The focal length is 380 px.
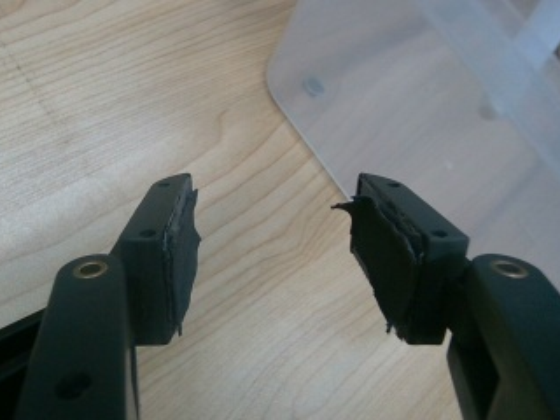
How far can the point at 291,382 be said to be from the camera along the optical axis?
0.521 ft

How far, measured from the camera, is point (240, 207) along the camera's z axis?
17.6 cm

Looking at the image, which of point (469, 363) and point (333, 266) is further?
point (333, 266)

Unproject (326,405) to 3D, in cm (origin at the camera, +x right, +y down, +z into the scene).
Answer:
(1.9, 8.2, 16.1)

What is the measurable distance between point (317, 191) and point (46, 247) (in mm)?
124

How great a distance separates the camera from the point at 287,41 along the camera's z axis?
176mm

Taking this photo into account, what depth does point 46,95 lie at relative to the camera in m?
0.159

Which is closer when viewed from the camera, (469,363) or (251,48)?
(469,363)

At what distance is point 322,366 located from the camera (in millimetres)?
166

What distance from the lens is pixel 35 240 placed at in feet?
0.457

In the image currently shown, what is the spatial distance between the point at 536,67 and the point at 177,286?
110 millimetres

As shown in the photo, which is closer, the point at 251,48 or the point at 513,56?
the point at 513,56

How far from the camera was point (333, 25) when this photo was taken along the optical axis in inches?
5.98

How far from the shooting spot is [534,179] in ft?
0.409

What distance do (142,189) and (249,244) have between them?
53 millimetres

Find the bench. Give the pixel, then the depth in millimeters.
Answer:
(7, 132), 148 millimeters

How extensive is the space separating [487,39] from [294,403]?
14.5 cm

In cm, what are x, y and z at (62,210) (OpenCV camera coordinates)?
(-8.8, 0.0, 14.6)
